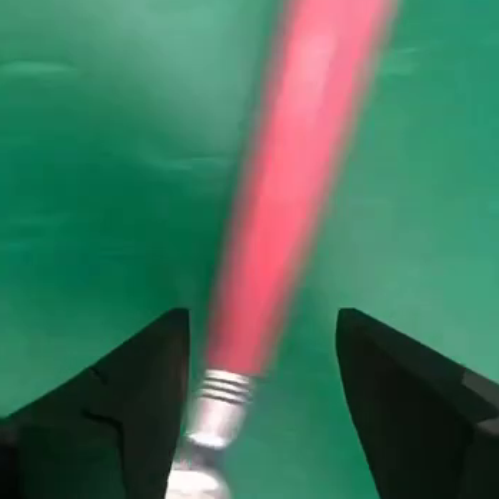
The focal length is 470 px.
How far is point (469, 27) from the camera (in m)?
0.11
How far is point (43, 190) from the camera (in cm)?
10.3
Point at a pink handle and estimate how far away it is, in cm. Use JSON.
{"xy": [339, 17], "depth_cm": 10.4}
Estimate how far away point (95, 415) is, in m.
0.06
